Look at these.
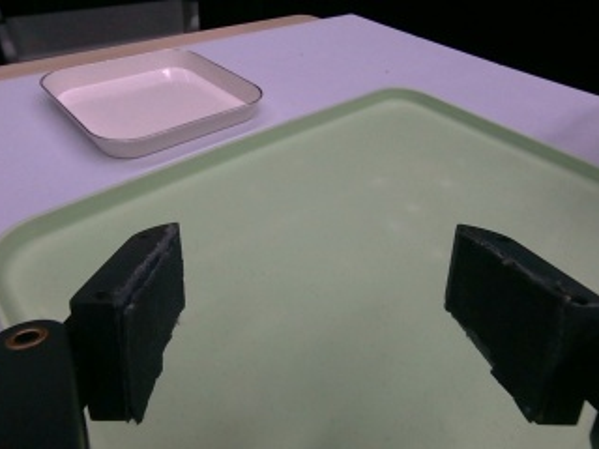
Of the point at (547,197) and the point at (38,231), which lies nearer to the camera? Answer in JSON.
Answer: {"value": "point at (38,231)"}
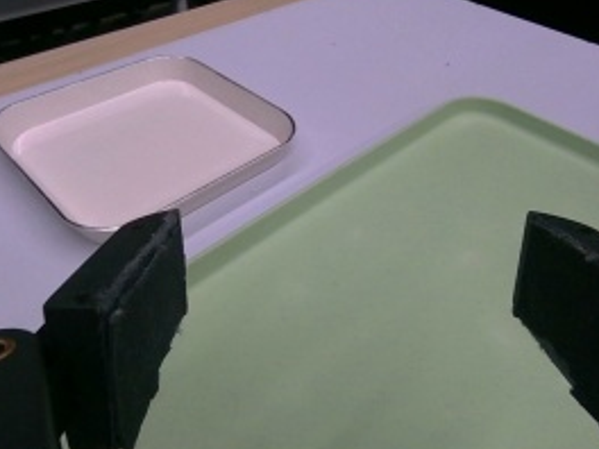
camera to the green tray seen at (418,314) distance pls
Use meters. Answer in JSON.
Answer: {"value_m": 0.230}
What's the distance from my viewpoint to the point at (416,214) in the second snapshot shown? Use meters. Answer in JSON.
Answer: {"value_m": 0.279}
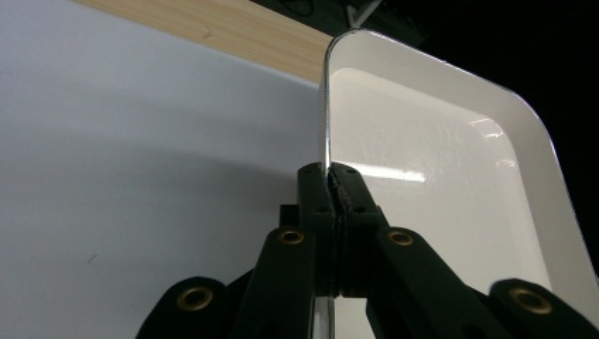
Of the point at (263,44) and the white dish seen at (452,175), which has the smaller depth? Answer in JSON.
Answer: {"value": "white dish seen at (452,175)"}
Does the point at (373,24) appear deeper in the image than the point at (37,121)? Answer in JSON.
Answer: {"value": true}
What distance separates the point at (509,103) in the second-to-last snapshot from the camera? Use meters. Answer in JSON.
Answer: {"value_m": 0.350}
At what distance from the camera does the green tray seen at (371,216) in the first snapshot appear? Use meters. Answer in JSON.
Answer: {"value_m": 0.264}
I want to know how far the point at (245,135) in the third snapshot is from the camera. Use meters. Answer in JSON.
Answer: {"value_m": 0.200}
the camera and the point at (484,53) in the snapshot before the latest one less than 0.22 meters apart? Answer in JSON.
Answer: {"value": false}
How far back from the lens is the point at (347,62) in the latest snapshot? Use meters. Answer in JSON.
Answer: {"value_m": 0.161}
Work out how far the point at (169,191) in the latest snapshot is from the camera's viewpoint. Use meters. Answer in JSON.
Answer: {"value_m": 0.161}
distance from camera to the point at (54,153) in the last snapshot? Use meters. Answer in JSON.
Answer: {"value_m": 0.141}
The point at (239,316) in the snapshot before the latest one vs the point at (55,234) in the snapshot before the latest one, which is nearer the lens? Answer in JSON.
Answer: {"value": "point at (239,316) in the snapshot before the latest one"}
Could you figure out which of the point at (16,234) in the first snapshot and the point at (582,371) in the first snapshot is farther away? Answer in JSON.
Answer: {"value": "point at (16,234) in the first snapshot"}
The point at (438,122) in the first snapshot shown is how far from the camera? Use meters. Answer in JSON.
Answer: {"value_m": 0.378}
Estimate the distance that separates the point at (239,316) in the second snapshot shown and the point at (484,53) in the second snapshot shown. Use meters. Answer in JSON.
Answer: {"value_m": 0.352}
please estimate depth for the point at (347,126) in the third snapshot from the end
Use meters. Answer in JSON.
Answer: {"value_m": 0.352}
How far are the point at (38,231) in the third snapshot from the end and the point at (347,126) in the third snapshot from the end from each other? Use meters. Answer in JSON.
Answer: {"value_m": 0.246}
